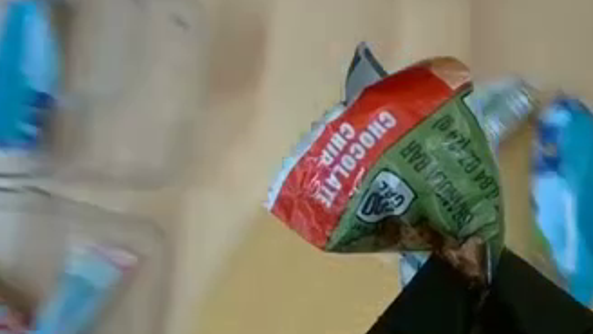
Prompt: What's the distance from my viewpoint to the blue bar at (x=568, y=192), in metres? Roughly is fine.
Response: It's roughly 0.30 metres from the lens.

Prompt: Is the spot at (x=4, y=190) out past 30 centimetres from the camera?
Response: yep

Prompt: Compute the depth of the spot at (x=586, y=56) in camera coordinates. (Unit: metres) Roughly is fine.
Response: That's 0.33 metres.

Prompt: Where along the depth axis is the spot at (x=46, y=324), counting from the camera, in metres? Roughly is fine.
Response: Approximately 0.41 metres.

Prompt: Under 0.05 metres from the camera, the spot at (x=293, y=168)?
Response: nope

